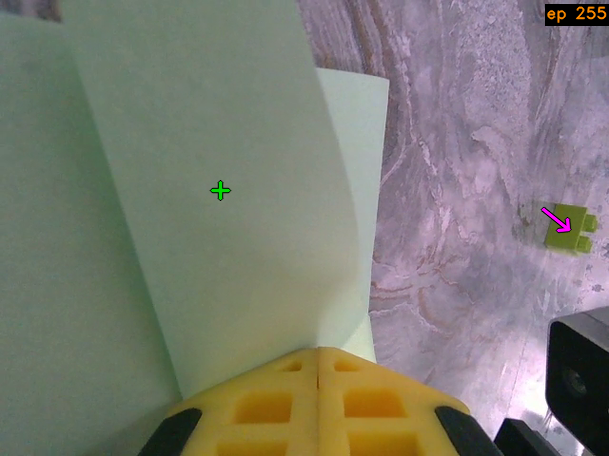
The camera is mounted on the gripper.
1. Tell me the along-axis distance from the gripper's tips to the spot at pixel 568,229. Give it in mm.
169
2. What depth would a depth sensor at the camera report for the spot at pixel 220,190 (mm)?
62
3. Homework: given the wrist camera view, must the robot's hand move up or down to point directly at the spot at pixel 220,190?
up
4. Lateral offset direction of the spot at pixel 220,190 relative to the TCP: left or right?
left
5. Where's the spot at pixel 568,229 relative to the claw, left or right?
right
